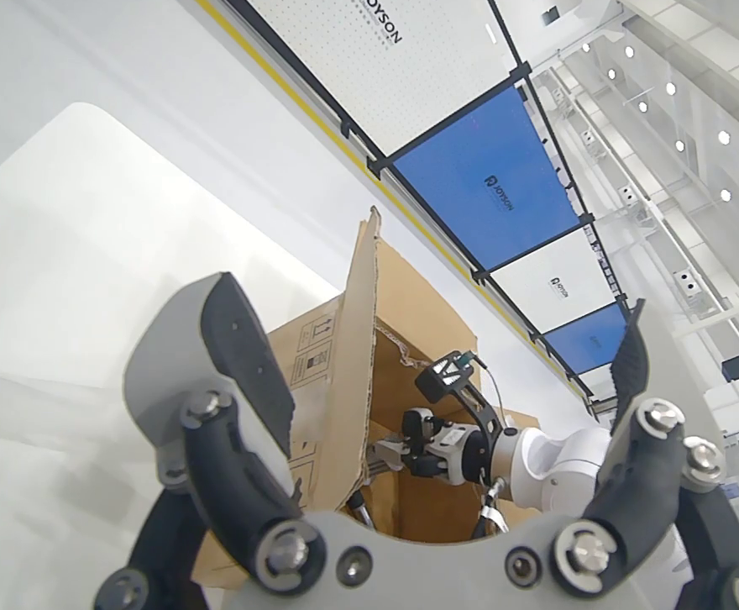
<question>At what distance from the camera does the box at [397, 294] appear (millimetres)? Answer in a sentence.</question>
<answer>In camera coordinates, the box at [397, 294] has a depth of 515 mm.</answer>
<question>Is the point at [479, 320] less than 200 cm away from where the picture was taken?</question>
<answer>No.</answer>
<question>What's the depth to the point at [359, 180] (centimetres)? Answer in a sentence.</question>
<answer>The depth of the point at [359, 180] is 245.9 cm.</answer>
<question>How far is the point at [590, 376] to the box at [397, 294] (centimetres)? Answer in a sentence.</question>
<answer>The distance from the point at [590, 376] to the box at [397, 294] is 518.2 cm.</answer>
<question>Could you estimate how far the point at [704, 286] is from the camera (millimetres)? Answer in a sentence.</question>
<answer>The camera is separated from the point at [704, 286] by 5410 mm.</answer>
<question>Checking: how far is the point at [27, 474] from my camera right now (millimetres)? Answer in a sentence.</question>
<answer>The distance from the camera to the point at [27, 474] is 316 mm.</answer>
